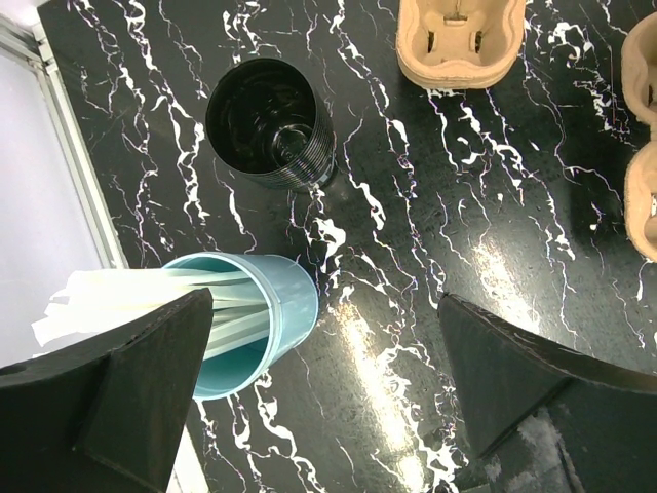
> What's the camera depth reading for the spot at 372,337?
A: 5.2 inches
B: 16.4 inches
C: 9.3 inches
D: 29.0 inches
B
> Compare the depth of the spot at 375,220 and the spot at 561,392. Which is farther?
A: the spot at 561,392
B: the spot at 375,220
B
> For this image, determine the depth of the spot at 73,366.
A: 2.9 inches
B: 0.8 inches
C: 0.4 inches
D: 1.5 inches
A
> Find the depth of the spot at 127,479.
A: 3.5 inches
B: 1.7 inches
A
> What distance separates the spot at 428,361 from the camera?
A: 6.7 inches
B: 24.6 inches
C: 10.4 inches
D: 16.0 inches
D
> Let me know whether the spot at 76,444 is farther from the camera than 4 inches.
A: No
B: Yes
A
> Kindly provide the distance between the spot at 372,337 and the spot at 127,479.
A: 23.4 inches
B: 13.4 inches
B
